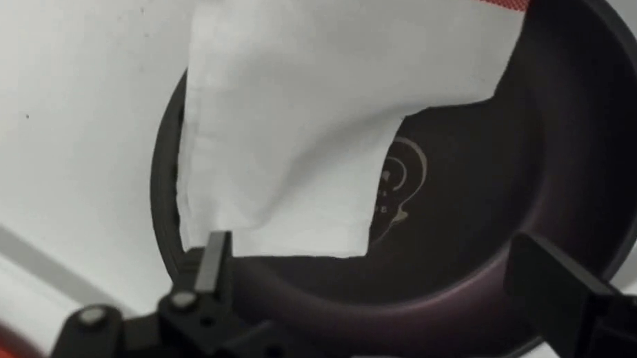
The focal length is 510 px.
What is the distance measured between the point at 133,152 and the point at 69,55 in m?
0.08

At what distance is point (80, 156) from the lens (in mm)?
350

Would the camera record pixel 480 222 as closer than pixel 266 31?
No

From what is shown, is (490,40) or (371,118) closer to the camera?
(490,40)

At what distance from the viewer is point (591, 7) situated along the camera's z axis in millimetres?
286

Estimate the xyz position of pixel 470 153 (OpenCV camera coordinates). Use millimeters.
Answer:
(104, -17, 360)

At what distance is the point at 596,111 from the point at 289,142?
195 millimetres

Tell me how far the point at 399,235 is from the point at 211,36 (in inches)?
8.14

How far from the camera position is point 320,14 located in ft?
0.79

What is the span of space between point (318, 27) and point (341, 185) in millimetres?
120

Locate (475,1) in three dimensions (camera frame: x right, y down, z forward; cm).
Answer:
(7.0, -8.0, 23.7)

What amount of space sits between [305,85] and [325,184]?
0.291 ft

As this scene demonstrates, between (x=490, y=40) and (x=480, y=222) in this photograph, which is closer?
(x=490, y=40)

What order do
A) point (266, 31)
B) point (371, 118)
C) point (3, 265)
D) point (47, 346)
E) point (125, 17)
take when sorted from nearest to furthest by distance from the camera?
point (266, 31)
point (371, 118)
point (125, 17)
point (3, 265)
point (47, 346)

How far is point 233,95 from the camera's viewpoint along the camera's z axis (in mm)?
262

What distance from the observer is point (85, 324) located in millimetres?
100

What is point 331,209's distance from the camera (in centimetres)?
34.2

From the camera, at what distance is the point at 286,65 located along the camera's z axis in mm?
251

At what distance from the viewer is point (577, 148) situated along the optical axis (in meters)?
0.35

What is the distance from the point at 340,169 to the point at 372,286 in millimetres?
114

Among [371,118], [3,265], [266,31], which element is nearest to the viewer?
[266,31]

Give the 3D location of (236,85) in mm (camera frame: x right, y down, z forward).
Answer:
(-42, -48, 258)

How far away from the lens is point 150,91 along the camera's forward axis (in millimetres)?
336
